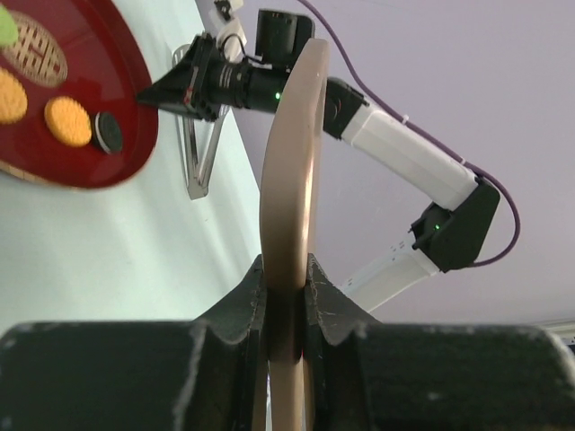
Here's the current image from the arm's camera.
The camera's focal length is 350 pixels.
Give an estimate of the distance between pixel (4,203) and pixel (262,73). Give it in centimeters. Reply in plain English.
Straight line: 30.4 cm.
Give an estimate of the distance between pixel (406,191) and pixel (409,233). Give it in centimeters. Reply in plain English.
Straight line: 32.1 cm.
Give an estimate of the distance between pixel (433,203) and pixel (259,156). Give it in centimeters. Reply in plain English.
Straight line: 48.3 cm.
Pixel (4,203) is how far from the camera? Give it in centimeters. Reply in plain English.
The camera is 28.7 cm from pixel (4,203).
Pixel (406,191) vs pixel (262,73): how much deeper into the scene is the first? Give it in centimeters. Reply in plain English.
Close to 38.6 cm.
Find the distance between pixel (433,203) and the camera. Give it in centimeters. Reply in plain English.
Looks like 50.3 cm.
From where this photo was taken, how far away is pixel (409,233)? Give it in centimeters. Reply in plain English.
It's 52.9 cm away.
